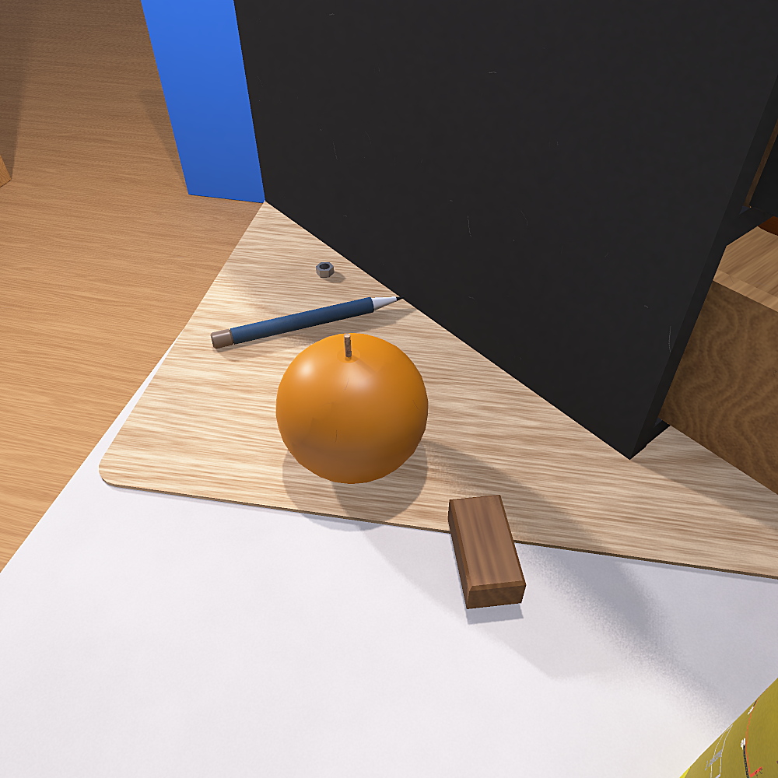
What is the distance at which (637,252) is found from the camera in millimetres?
240

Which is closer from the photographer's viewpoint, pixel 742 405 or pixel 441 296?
pixel 742 405

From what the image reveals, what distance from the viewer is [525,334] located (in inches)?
12.22

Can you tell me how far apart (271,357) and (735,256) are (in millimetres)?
277

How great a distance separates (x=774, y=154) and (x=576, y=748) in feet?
0.66

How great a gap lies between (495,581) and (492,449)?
0.256 ft

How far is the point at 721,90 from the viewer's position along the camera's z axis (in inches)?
7.54

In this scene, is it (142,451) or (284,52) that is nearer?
(142,451)

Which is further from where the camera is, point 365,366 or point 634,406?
point 634,406

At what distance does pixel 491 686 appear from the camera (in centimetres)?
22.5

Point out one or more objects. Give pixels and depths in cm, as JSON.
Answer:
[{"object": "pen", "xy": [299, 320], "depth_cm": 35.7}]

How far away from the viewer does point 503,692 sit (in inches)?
8.78

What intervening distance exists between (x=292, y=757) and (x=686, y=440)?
21.5 cm

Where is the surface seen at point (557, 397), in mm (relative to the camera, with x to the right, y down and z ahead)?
(81, 4, 313)

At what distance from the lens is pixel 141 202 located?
7.591 ft

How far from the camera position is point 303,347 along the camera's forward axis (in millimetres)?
353

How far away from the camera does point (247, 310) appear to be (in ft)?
1.24

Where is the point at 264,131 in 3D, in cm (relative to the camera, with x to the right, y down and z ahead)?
(-8.1, -16.8, 42.3)
